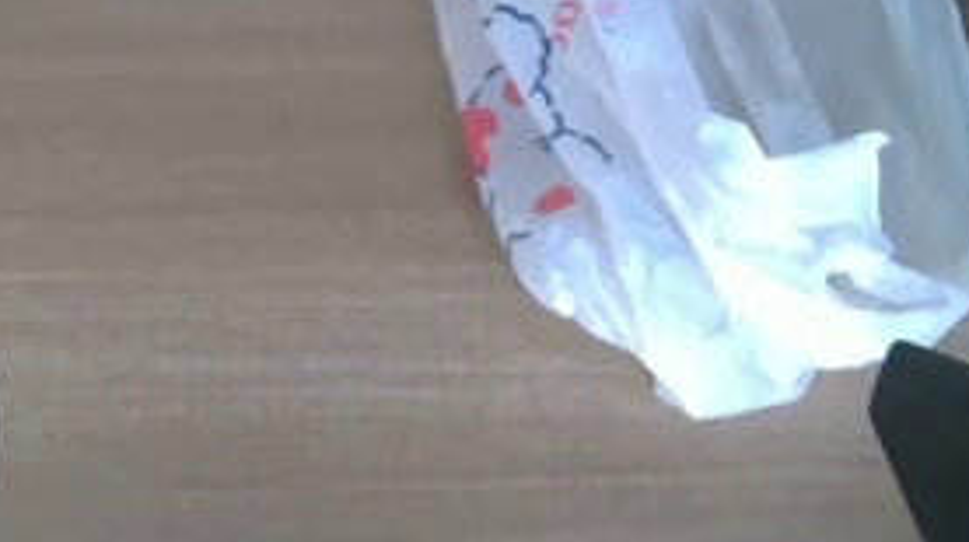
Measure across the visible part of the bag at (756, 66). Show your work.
True size ≈ 21.6 cm
Opposite edges: (466, 139), (955, 17)
Apparent size = √((955 - 466)² + (139 - 17)²) = 504 px
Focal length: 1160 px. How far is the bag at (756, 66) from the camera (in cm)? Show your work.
Distance from the camera = focal length × true size / apparent size = 1160 × 21.6 / 504 = 49.7 cm
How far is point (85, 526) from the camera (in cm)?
41.0
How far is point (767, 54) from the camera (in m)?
0.53
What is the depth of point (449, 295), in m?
0.47
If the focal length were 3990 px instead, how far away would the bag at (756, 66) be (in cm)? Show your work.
Distance from the camera = focal length × true size / apparent size = 3990 × 21.6 / 504 = 171.0 cm
